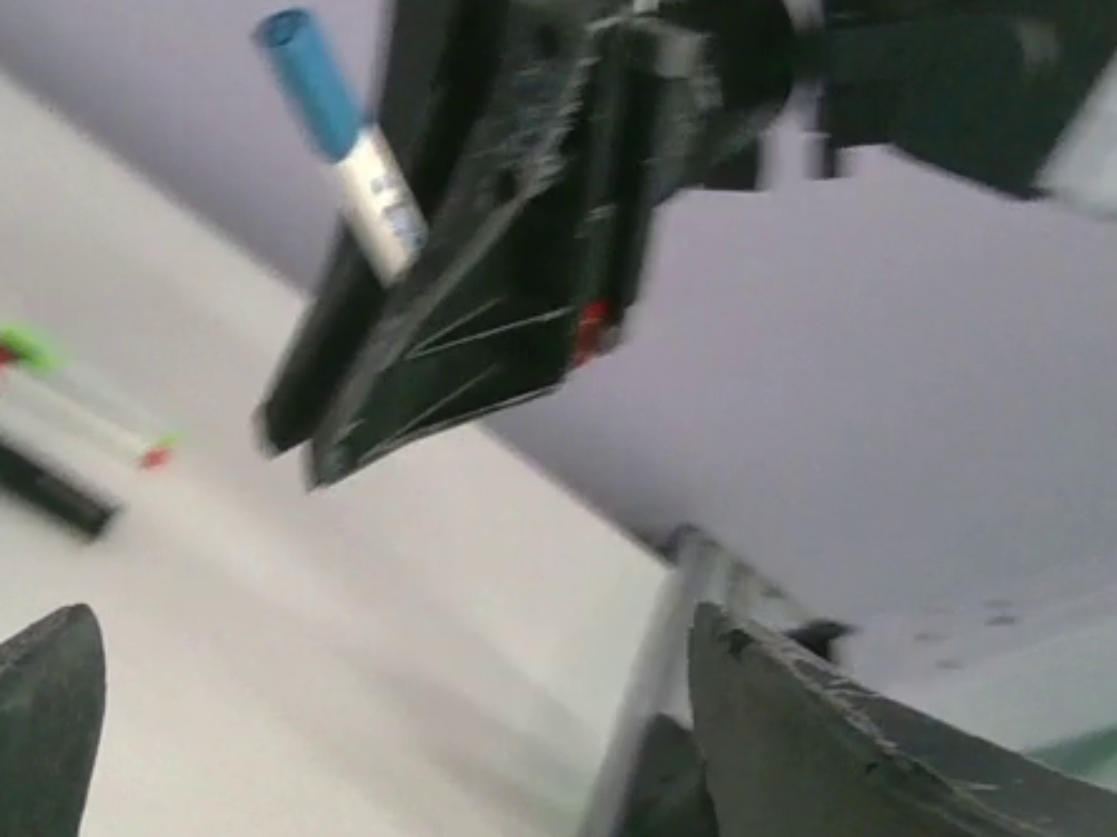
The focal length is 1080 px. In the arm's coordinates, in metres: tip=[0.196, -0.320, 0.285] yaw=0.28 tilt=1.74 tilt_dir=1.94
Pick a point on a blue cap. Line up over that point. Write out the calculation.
Blue cap: at (289, 33)
Going straight down, the gripper lands: below the picture
Gap right in the picture: about -0.041 m
Gap up in the picture: about 0.115 m
Picture right, in the arm's axes = (cos(yaw), sin(yaw)) = (cos(0.28), sin(0.28)) = (0.961, 0.276)
Picture up, in the arm's axes = (-sin(yaw), cos(yaw)) = (-0.276, 0.961)
Move = gap right * picture right + gap up * picture up = -0.041 * (0.961, 0.276) + 0.115 * (-0.276, 0.961) = (-0.071, 0.099) m
Target = tip + move = (0.196, -0.320) + (-0.071, 0.099) = (0.125, -0.221) m
Length of the move = sqrt((-0.071)^2 + 0.099^2) = 0.122 m
Lined up before moving (within 0.02 m)? 0.122 >= 0.02, so no
